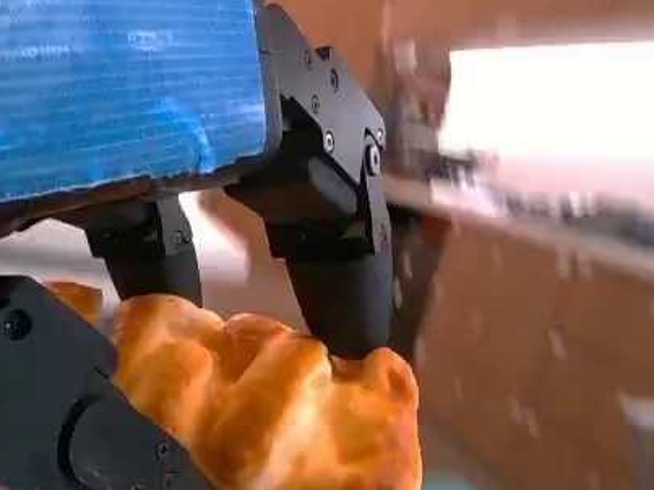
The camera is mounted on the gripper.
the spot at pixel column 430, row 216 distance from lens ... 2.88 metres.
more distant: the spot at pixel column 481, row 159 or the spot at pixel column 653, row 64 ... The spot at pixel column 481, row 159.
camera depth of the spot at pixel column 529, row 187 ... 2.73 metres.
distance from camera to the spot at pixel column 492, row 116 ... 2.97 metres.
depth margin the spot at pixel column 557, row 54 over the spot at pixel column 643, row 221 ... 0.38 metres.
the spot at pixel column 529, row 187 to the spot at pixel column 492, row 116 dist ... 0.43 metres.
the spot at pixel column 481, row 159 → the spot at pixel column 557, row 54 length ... 0.55 metres.
